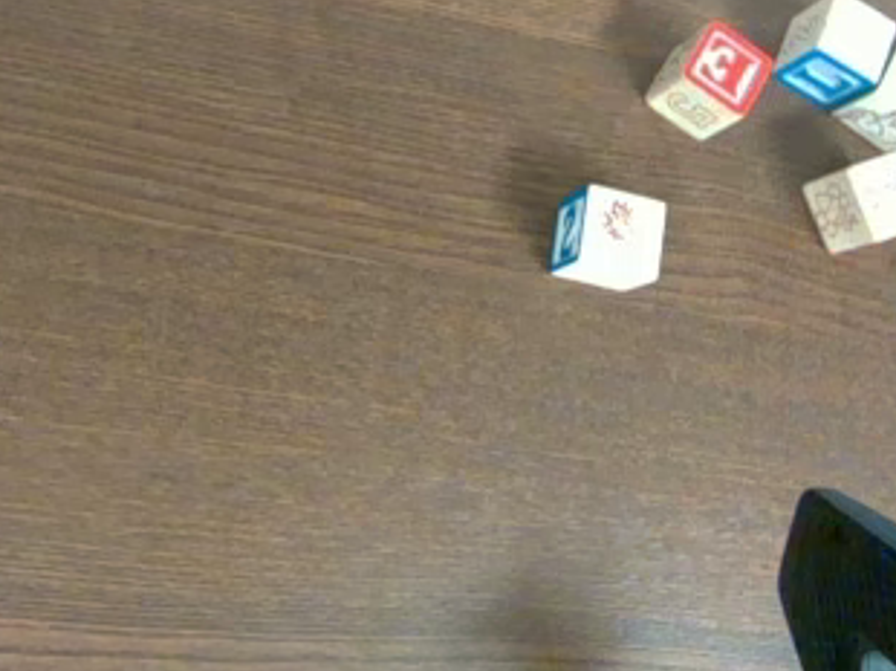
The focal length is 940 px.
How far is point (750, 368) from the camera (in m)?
0.372
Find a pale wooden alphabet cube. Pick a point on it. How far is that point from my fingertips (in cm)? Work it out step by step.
Where the fingertips would meet: pixel (318, 548), depth: about 9.5 cm
Pale wooden alphabet cube: pixel (868, 201), depth: about 36.3 cm
Forward = object depth - fingertip depth = 36.3 - 9.5 = 26.8 cm
Right of the fingertips: about 21.2 cm
Down from the fingertips: about -4.0 cm
Straight-line distance = sqrt(forward^2 + right^2 + down^2) = sqrt(26.8^2 + 21.2^2 + (-4.0)^2) = 34.4 cm
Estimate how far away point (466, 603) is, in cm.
33.3
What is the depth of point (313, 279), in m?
0.352
